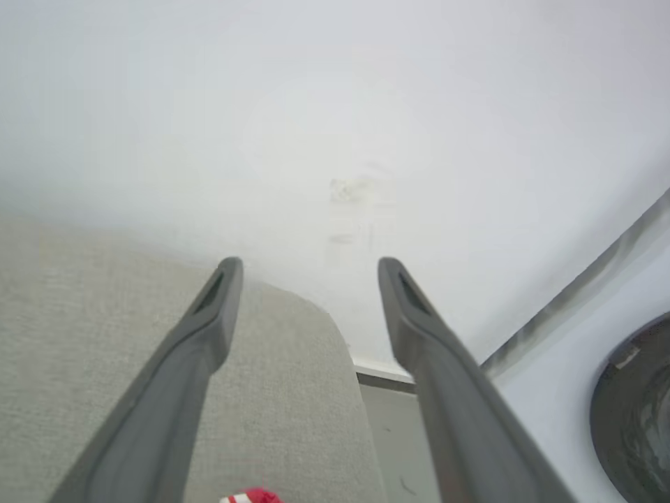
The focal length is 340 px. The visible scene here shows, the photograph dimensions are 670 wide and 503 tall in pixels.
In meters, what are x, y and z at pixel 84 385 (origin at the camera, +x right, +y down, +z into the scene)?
(-0.190, 0.102, 0.239)

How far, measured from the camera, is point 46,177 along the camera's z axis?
0.466 meters

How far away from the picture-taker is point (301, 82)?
476 mm

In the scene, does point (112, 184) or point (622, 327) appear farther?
point (622, 327)

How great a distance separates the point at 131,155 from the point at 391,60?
16.00 inches

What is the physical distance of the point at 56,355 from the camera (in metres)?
0.244

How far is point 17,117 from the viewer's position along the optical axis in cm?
41.6

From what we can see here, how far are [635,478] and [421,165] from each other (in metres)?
0.749

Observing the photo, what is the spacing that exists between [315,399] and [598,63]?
0.662m

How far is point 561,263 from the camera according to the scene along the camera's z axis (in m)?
0.814

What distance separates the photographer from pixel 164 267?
1.288 ft

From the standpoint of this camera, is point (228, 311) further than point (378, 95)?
No

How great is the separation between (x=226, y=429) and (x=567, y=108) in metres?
0.694

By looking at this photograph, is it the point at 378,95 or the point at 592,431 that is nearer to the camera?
the point at 378,95

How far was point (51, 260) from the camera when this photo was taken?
1.035ft

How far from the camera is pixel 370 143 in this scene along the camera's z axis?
55.0cm

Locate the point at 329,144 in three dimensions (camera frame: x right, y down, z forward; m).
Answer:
(-0.011, -0.171, 0.535)
